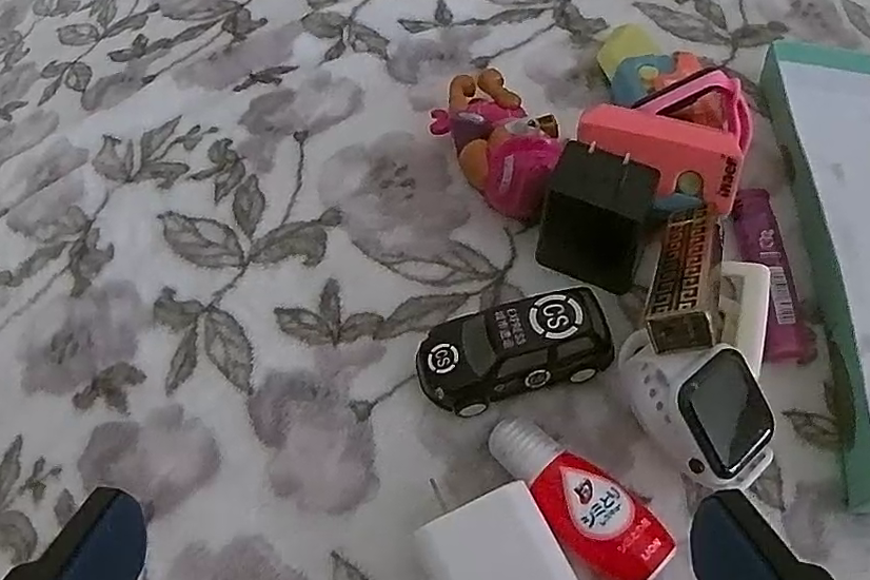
(1) Could you tell me how long the black toy car near (549, 339) is in the real world?
(A) 12.4 centimeters (B) 20.9 centimeters (C) 7.3 centimeters (D) 35.4 centimeters
Solution: (C) 7.3 centimeters
(2) How far should the jaws open to grab the black toy car near (549, 339)?
(A) 1.9 centimeters (B) 3.4 centimeters
Solution: (B) 3.4 centimeters
(3) Depth reading at the white charger cube near (496, 567)?
(A) 6.2 centimeters (B) 13.2 centimeters (C) 19.3 centimeters (D) 9.0 centimeters
Solution: (C) 19.3 centimeters
(4) Let me know the depth of the black toy car near (549, 339).
(A) 107.8 centimeters (B) 22.7 centimeters (C) 49.5 centimeters (D) 234.9 centimeters
Solution: (B) 22.7 centimeters
